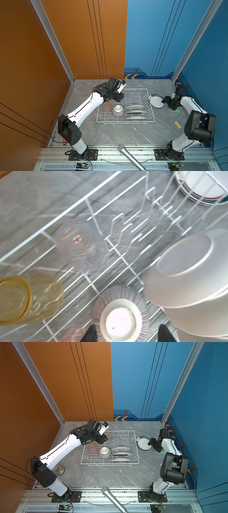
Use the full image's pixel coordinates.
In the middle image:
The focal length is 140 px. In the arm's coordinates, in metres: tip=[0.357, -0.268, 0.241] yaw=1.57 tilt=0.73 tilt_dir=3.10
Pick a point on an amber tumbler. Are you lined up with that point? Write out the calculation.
Amber tumbler: pixel (17, 298)
Spot straight below the gripper: (123, 310)
Offset right in the image ≈ -0.149 m
Offset up in the image ≈ 0.019 m
Image right, in the arm's axes = (cos(yaw), sin(yaw)) = (cos(1.57), sin(1.57)) = (0.001, 1.000)
Image up, in the arm's axes = (-sin(yaw), cos(yaw)) = (-1.000, 0.001)
Move = offset right × image right + offset up × image up = -0.149 × (0.001, 1.000) + 0.019 × (-1.000, 0.001) = (-0.019, -0.149) m
Goal = tip + move = (0.357, -0.268) + (-0.019, -0.149) = (0.338, -0.417) m
Distance to move = √((-0.019)² + (-0.149)²) = 0.150 m
Lined up (within 0.02 m)? 0.150 ≥ 0.02, so no
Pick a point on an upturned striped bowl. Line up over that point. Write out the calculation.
Upturned striped bowl: pixel (120, 318)
Spot straight below the gripper: (123, 310)
Offset right in the image ≈ -0.005 m
Offset up in the image ≈ -0.012 m
Image right, in the arm's axes = (cos(yaw), sin(yaw)) = (cos(1.57), sin(1.57)) = (0.001, 1.000)
Image up, in the arm's axes = (-sin(yaw), cos(yaw)) = (-1.000, 0.001)
Move = offset right × image right + offset up × image up = -0.005 × (0.001, 1.000) + (-0.012) × (-1.000, 0.001) = (0.012, -0.005) m
Goal = tip + move = (0.357, -0.268) + (0.012, -0.005) = (0.369, -0.273) m
Distance to move = √(0.012² + (-0.005)²) = 0.013 m
Already lined up (within 0.02 m)? 0.013 < 0.02, so yes
